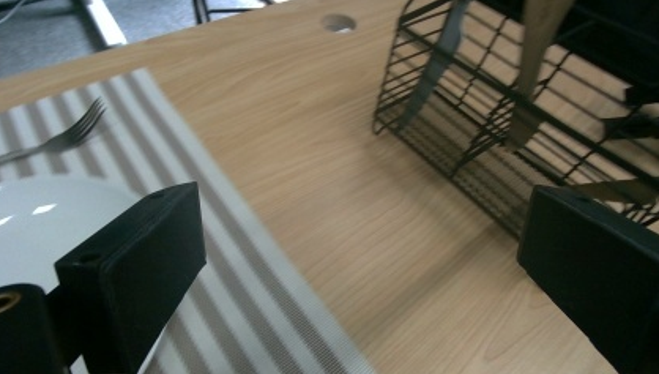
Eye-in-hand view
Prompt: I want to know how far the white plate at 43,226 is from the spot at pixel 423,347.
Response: Approximately 29.2 cm

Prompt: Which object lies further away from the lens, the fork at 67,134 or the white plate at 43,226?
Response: The fork

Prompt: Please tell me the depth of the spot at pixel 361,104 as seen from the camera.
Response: Approximately 37.4 cm

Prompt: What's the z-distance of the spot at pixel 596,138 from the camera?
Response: Approximately 37.3 cm

